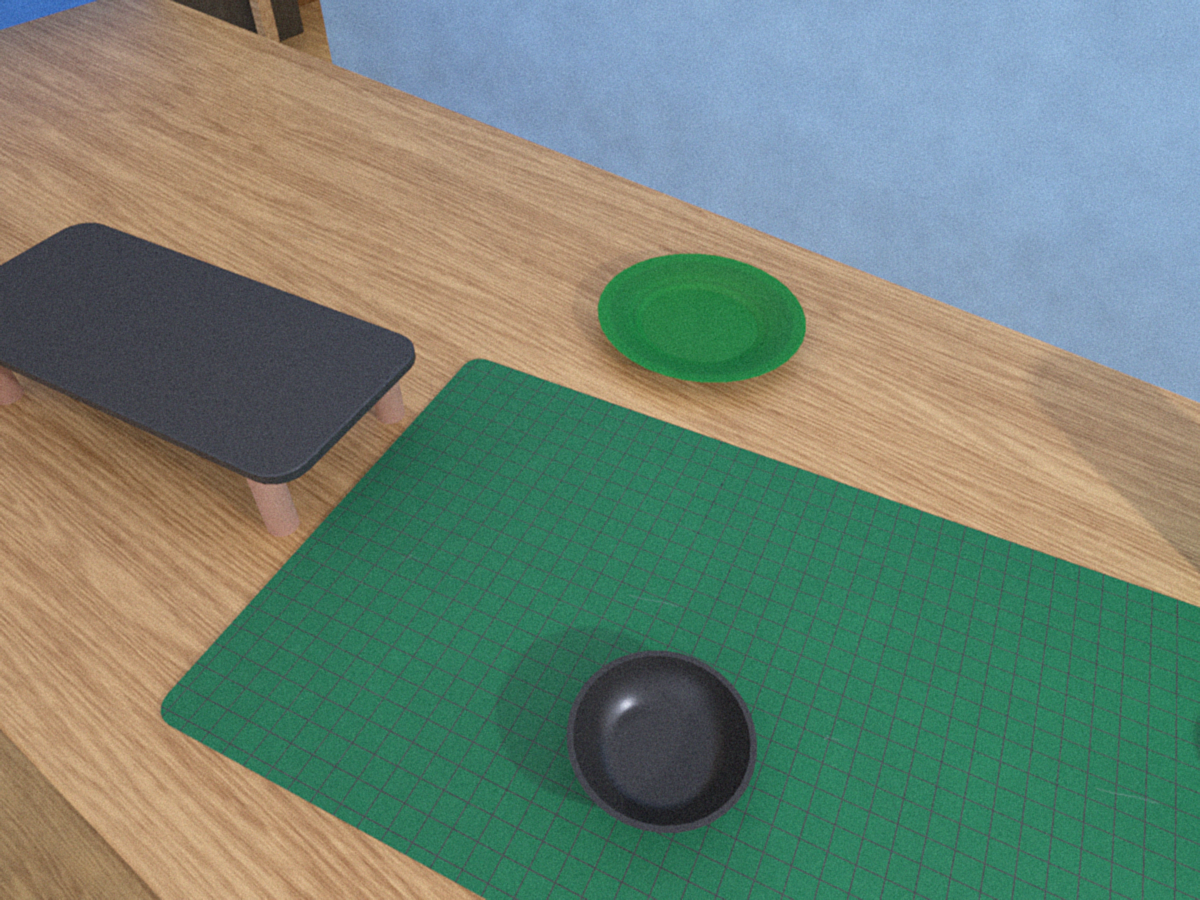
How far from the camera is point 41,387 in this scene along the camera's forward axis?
1.884 feet

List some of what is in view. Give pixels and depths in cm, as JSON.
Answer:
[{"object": "bowl", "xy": [661, 741], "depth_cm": 41.0}]

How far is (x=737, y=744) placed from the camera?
397 mm

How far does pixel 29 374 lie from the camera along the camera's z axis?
49.4 cm

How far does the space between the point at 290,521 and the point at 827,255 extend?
765mm

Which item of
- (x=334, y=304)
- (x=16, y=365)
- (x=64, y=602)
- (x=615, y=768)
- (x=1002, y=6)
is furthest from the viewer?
(x=1002, y=6)

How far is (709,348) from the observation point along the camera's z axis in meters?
0.61

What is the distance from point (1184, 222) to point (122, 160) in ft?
3.21

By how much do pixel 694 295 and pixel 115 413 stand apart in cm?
40.0

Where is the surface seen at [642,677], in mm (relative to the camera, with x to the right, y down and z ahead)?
(21, 112, 421)

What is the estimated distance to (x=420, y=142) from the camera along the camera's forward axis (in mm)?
820

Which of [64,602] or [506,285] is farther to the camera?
[506,285]

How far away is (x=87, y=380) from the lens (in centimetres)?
48.8

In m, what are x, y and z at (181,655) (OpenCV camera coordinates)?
(-0.216, 0.106, 0.441)

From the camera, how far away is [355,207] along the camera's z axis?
73.8 cm

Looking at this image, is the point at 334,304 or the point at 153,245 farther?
the point at 334,304

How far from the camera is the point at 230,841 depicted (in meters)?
0.38

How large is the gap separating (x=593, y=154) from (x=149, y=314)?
0.76m
